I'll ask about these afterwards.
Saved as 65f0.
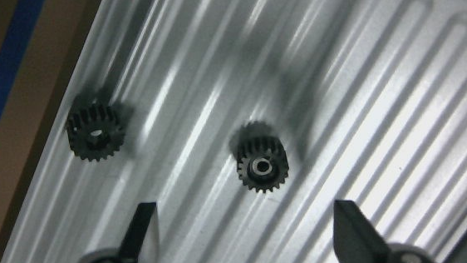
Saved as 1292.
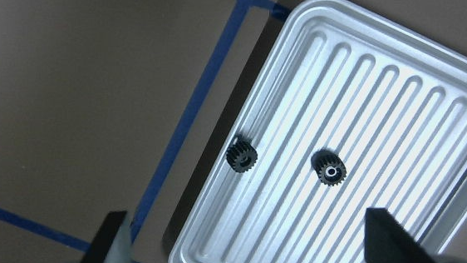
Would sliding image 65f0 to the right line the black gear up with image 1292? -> Yes
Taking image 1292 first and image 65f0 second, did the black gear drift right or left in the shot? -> Left
